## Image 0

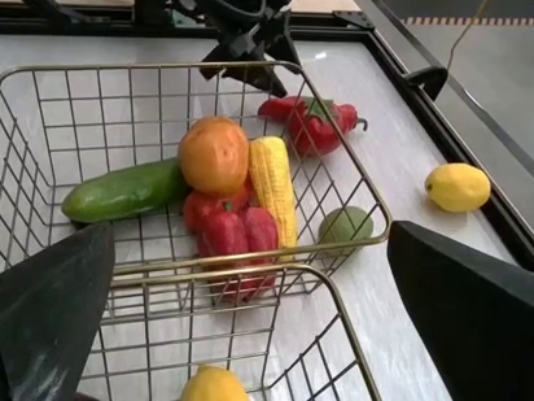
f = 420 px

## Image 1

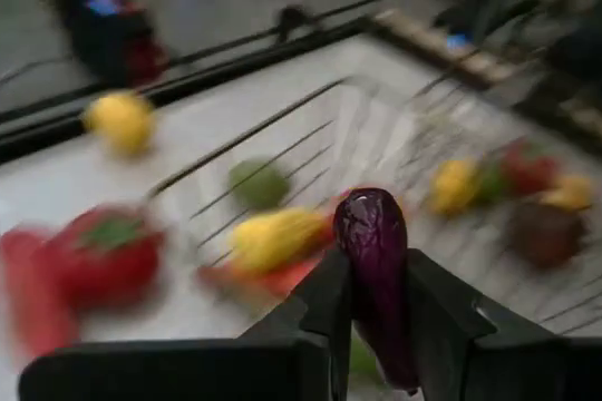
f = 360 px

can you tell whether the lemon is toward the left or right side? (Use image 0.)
right
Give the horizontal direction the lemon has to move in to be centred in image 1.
right
